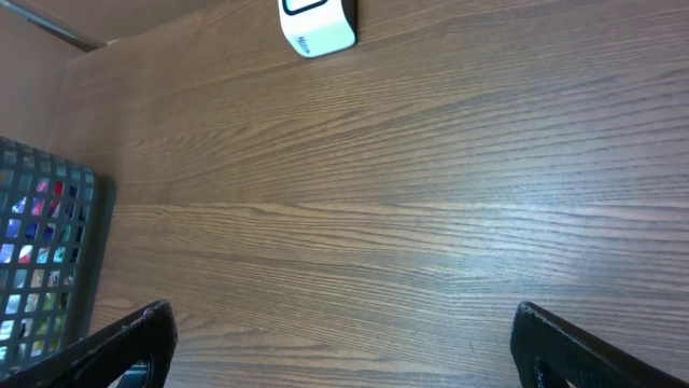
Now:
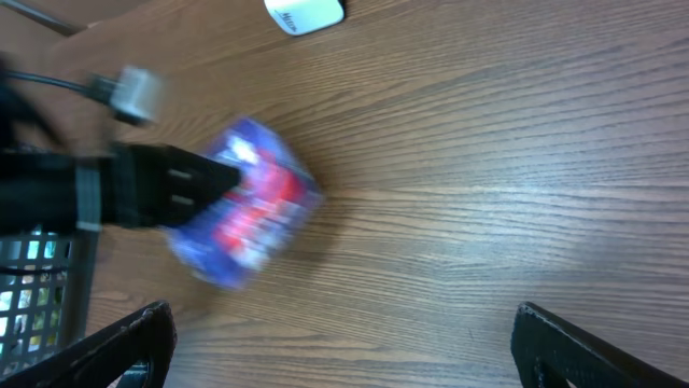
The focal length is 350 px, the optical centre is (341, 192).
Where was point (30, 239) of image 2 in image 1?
[41, 244]
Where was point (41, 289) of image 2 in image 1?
[48, 293]
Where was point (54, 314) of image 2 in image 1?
[58, 319]
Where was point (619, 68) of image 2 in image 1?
[611, 96]
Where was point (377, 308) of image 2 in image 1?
[380, 319]
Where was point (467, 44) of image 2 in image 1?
[471, 70]
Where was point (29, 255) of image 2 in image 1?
[39, 260]
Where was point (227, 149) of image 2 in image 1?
moved
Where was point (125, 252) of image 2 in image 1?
[132, 260]
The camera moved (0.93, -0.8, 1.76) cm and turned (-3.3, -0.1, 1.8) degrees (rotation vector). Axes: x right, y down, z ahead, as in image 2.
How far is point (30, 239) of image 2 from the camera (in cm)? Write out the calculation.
In image 1: (41, 244)
Lens distortion: small
Corrected for the turn = (41, 244) rotated by (3.3, 0.1, -1.8) degrees = (46, 233)
Parallax in x = 46 - 30 = 16 px
Pixels from centre = 46 - 341 = -295 px
Depth = (focal length · move right - pixels from centre · move ahead) / parallax = (350 · 0.93 - (-295) · 1.76) / 16 = (325.5 - (-519.2)) / 16 = 844.7 / 16 = 52.8 cm
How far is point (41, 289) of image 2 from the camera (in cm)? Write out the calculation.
In image 1: (48, 293)
Lens distortion: small
Corrected for the turn = (48, 293) rotated by (3.3, 0.1, -1.8) degrees = (56, 280)
Parallax in x = 56 - 41 = 15 px
Pixels from centre = 56 - 341 = -285 px
Depth = (focal length · move right - pixels from centre · move ahead) / parallax = (350 · 0.93 - (-285) · 1.76) / 15 = (325.5 - (-501.6)) / 15 = 827.1 / 15 = 55.1 cm
